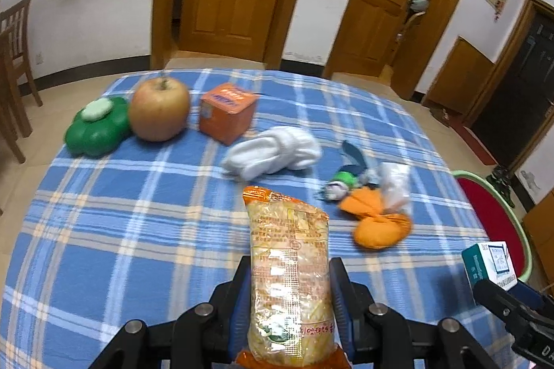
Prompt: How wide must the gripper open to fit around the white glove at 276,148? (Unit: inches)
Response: 1.5 inches

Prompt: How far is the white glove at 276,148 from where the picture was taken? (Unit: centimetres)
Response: 20.6 centimetres

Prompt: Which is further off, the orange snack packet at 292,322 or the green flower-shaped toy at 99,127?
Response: The green flower-shaped toy

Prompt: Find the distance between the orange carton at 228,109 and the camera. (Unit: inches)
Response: 8.4 inches

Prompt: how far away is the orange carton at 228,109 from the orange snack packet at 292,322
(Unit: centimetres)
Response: 19.2 centimetres

